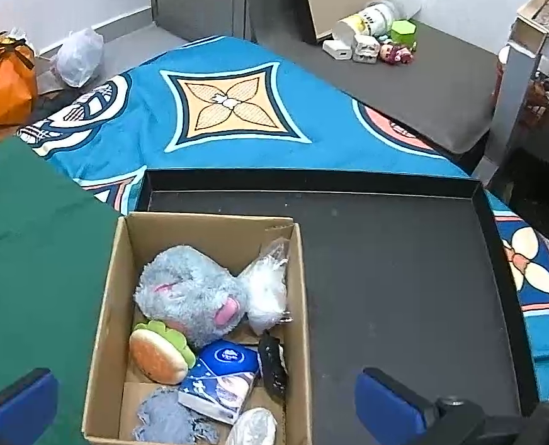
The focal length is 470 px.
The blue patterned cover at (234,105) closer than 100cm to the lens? Yes
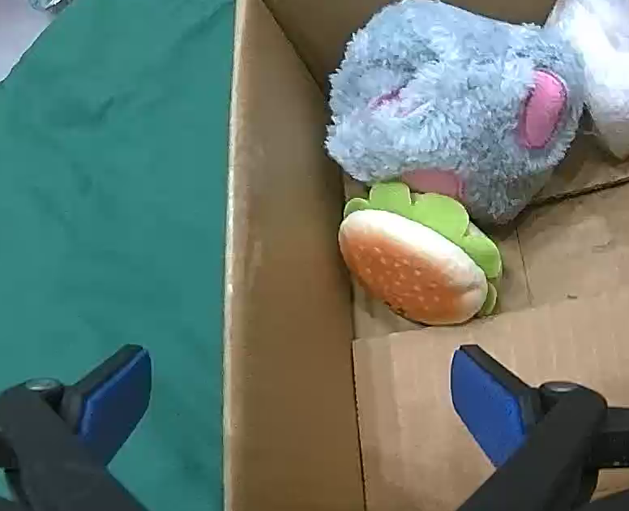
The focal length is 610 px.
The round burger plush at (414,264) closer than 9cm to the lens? No
